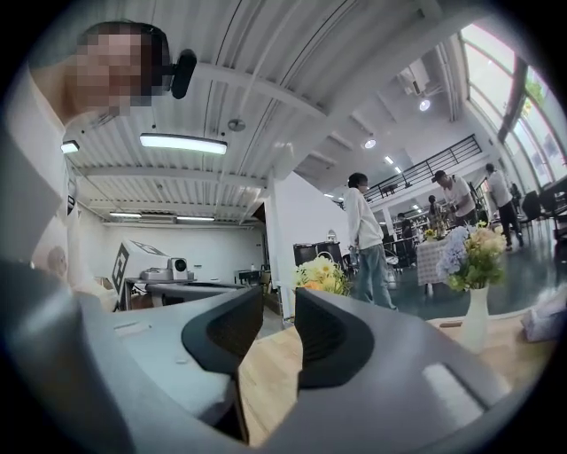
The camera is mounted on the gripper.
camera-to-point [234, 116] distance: 143 cm.
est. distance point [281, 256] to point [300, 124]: 214 cm.
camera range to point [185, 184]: 270 cm.
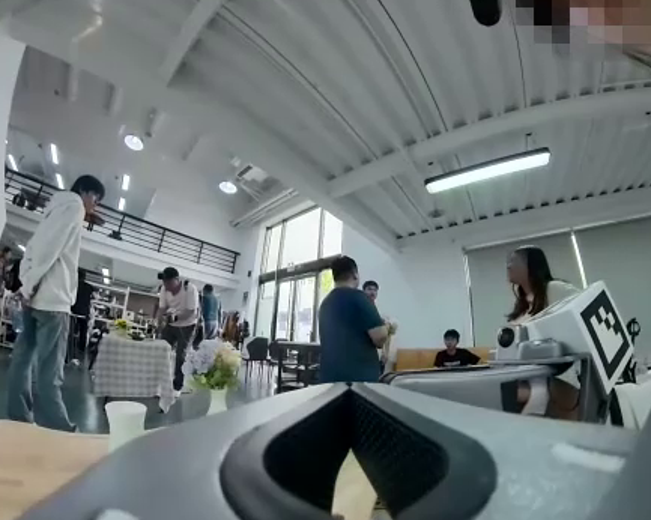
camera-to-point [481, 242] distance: 299 cm.
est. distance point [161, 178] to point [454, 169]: 704 cm.
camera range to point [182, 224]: 591 cm.
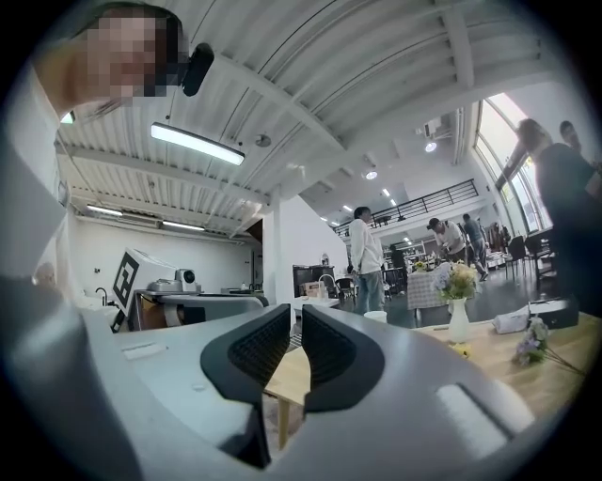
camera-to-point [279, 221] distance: 260 cm.
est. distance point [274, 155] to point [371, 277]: 215 cm.
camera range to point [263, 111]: 130 cm.
